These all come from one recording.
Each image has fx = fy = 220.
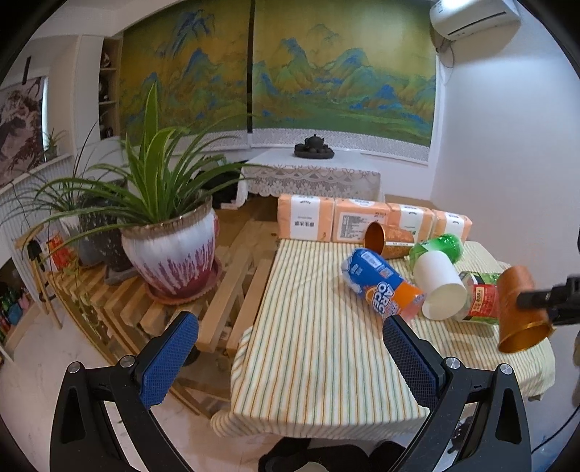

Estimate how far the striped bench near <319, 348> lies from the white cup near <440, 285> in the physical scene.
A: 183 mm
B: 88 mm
A
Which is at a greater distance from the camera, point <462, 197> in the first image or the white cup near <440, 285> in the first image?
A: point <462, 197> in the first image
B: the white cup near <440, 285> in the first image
A
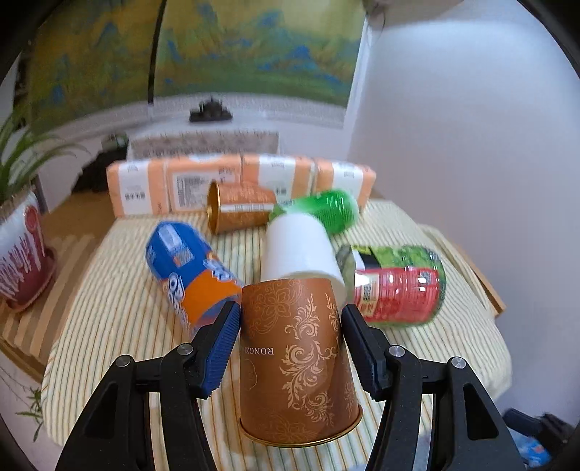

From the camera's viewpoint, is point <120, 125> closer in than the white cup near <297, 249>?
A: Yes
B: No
B
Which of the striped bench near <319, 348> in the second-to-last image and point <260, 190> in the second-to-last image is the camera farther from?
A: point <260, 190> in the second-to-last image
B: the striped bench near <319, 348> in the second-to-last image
A
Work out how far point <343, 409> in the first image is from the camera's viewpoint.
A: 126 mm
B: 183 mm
B
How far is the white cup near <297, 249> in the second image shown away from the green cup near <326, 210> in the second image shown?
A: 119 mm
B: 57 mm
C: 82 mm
A
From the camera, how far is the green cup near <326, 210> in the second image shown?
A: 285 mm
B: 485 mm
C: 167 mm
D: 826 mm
A
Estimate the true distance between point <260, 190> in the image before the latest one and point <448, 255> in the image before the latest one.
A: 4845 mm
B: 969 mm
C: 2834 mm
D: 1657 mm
B
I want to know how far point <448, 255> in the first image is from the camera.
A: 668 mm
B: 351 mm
B
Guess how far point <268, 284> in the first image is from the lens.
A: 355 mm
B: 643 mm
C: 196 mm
A
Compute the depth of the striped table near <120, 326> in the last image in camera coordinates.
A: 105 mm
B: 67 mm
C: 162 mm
C
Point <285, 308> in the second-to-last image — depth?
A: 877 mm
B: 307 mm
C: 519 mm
B
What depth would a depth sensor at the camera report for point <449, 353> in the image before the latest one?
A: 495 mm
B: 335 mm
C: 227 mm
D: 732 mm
C
